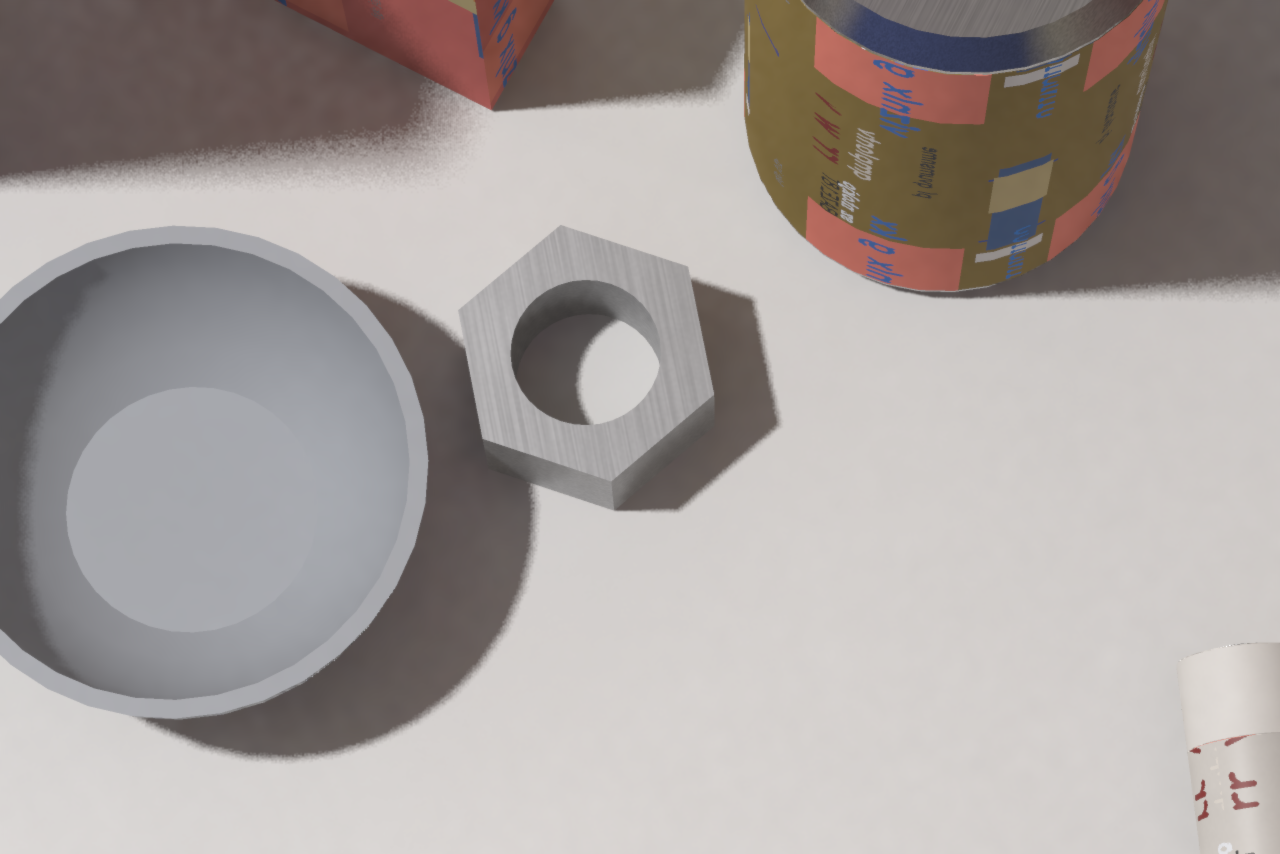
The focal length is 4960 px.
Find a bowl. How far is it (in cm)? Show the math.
Location: (197, 471)
Edges: (213, 228), (213, 715)
Apparent size = 715 − 228 = 487 px
Actual size ≈ 8.0 cm
Distance from the camera = focal length × actual size ÷ apparent size = 4960 × 8.0 ÷ 487 = 81.5 cm
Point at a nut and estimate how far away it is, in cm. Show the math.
Location: (570, 290)
Edges: (561, 225), (615, 508)
Apparent size = √((615 − 561)² + (508 − 225)²) = 288 px
Actual size ≈ 4.8 cm
Distance from the camera = focal length × actual size ÷ apparent size = 4960 × 4.8 ÷ 288 = 82.7 cm
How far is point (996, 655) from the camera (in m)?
0.818
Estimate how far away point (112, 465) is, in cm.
82.5
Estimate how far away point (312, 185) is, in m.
0.841
